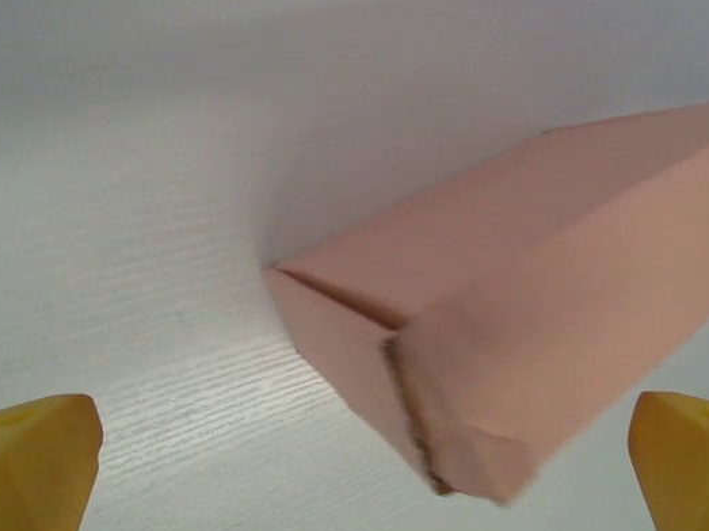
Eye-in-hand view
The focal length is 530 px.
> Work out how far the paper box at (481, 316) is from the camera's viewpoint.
10.5 centimeters
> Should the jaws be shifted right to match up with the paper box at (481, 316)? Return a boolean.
true
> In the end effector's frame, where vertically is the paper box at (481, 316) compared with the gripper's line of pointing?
1.0 centimeters up
